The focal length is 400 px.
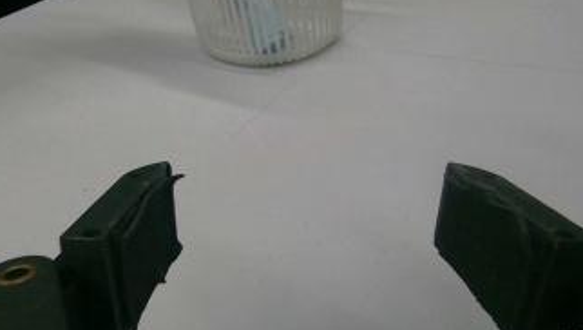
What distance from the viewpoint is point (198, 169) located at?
22.0 centimetres

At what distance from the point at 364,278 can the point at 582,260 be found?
0.307ft

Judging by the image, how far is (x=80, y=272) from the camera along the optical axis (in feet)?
0.210

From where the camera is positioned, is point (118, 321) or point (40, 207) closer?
point (118, 321)

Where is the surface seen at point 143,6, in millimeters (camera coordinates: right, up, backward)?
(-180, 193, -476)

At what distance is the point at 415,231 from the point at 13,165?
248 mm

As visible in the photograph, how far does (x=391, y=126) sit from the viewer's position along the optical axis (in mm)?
230

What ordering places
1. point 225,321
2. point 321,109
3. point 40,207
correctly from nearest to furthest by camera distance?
point 225,321, point 40,207, point 321,109

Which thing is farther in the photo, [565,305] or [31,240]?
[31,240]

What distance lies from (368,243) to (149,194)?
0.112m

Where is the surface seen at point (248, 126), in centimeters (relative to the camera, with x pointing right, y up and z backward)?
(-2.7, 2.4, -24.8)

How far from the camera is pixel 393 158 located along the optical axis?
0.682ft

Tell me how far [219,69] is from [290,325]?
0.738 feet

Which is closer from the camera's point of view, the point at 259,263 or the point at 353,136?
the point at 259,263

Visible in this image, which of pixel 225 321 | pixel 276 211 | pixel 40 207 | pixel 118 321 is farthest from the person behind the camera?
pixel 40 207

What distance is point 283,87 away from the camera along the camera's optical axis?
0.278 meters

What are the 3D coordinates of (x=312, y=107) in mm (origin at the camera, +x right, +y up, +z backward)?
(13, 36, -255)

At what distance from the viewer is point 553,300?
72 millimetres

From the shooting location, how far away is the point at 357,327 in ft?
0.464

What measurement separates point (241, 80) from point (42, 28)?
0.332m

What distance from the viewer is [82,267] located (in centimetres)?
6.4

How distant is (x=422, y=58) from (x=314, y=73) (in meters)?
0.078

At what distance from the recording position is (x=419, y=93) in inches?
9.96
